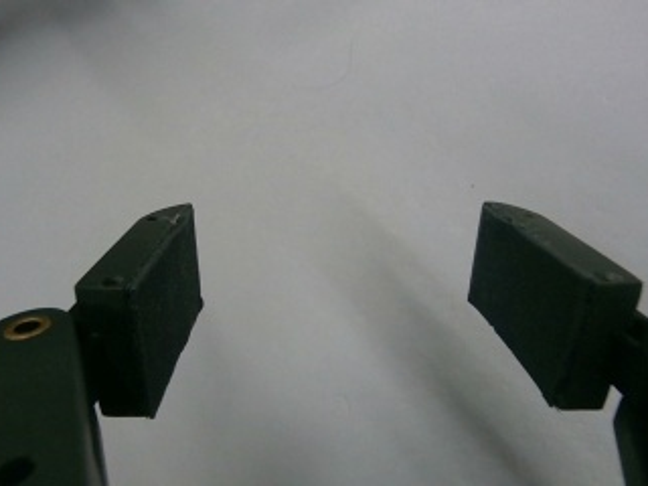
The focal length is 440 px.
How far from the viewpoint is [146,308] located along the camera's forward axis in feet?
0.244

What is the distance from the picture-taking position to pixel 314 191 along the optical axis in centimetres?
17.8

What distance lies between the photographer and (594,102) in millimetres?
167

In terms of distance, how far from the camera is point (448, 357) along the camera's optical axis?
13.8cm

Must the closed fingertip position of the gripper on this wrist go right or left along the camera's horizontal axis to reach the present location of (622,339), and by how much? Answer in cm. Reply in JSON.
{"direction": "right", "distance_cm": 4.4}

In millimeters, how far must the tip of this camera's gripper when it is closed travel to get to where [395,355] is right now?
46

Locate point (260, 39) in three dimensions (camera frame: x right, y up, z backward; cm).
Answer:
(-3.4, 10.8, -23.1)

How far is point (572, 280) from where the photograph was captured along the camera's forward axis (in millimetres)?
73

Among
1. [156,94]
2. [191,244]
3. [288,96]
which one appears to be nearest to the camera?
[191,244]

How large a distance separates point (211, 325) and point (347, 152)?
0.288ft

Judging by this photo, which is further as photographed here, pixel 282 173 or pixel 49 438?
pixel 282 173

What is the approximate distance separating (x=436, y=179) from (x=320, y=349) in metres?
0.076

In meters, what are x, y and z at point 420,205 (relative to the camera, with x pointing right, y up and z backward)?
(0.035, 0.014, -0.164)

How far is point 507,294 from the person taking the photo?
0.303 ft

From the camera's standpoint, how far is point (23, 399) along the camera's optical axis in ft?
0.181

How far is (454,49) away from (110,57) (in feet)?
0.652

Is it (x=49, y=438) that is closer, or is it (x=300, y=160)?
(x=49, y=438)

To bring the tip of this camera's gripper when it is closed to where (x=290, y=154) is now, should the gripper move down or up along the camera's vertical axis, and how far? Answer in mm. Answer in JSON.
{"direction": "up", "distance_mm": 44}

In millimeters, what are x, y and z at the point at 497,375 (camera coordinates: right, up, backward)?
(51, -39, -132)

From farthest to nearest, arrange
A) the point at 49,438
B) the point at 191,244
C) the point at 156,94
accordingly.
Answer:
the point at 156,94 → the point at 191,244 → the point at 49,438

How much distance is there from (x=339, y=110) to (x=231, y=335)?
10.6 centimetres

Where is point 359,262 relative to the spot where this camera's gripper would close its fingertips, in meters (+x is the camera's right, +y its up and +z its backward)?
(0.009, -0.001, -0.047)

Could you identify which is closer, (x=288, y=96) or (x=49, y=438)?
(x=49, y=438)

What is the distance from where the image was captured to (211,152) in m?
0.202

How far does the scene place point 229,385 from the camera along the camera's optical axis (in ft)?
0.493

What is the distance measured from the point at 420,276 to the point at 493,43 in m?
0.112

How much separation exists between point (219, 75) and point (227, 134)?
42 mm
